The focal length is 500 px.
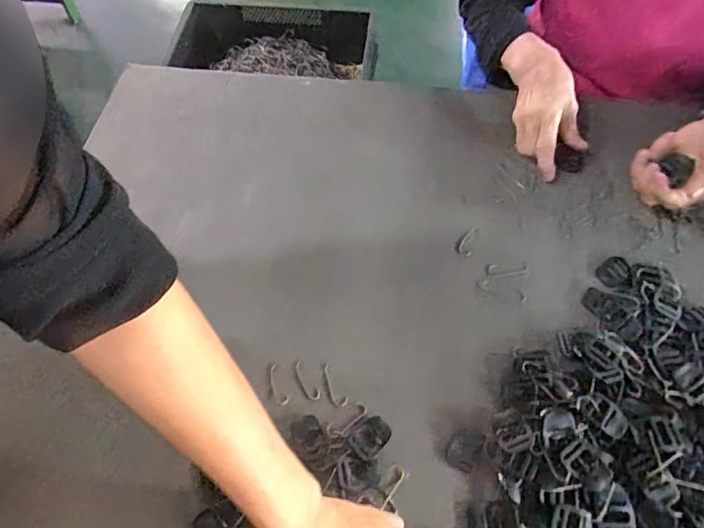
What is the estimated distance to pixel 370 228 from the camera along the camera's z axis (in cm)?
59.5

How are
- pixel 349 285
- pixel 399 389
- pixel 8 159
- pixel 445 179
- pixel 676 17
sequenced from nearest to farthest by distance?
pixel 8 159, pixel 399 389, pixel 349 285, pixel 445 179, pixel 676 17

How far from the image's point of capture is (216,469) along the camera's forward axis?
30.0cm

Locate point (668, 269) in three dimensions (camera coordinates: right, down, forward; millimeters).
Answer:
(334, 5, 561)

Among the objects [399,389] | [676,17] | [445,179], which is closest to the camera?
[399,389]

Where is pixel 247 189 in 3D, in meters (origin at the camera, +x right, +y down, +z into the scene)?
(-0.127, -0.090, 0.599)

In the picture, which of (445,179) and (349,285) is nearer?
(349,285)

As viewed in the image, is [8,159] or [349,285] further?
[349,285]

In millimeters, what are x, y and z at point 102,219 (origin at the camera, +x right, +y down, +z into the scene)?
(-126, -23, 245)

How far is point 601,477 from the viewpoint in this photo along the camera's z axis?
43.5 centimetres

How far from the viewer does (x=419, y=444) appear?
0.453 metres

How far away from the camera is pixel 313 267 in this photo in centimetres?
56.8

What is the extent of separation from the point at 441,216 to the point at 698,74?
487 millimetres

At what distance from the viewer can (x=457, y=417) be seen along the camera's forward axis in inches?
18.46

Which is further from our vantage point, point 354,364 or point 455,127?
point 455,127

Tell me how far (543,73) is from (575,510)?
48.6cm

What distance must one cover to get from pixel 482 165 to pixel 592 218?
13.6cm

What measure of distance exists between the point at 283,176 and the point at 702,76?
636 mm

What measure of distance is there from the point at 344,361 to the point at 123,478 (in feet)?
0.742

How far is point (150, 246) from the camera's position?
0.275 m

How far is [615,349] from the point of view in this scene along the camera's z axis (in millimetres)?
504

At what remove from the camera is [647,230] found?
1.925ft

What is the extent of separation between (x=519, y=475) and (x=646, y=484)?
101 mm
